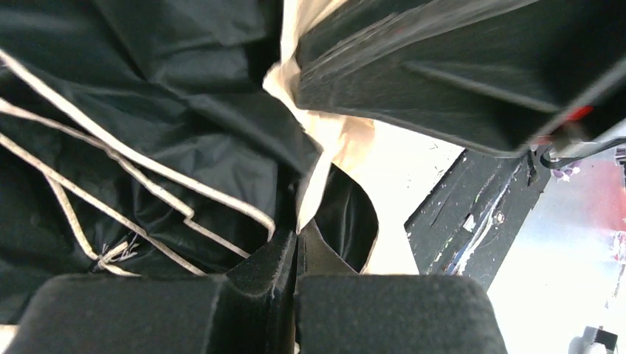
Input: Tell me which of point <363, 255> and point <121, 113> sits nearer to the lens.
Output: point <121, 113>
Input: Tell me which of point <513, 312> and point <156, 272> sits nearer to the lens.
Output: point <156, 272>
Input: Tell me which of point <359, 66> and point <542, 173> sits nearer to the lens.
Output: point <359, 66>
